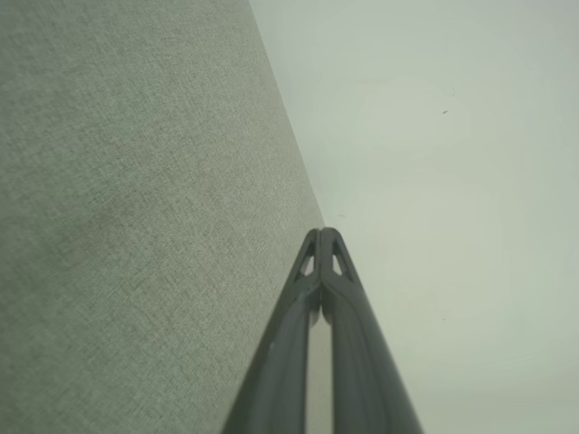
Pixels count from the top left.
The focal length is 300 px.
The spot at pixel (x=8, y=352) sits 0.112 metres from the camera.
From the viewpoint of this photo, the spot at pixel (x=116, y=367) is 0.145 metres away.
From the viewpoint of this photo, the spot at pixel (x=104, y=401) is 0.137 metres away.
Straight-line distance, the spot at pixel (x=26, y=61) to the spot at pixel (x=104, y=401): 0.159 metres.
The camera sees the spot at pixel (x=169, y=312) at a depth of 0.178 metres.
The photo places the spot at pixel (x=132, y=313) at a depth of 0.158 metres.
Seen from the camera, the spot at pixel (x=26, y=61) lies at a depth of 0.135 metres.
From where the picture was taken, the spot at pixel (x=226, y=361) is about 0.212 metres away.
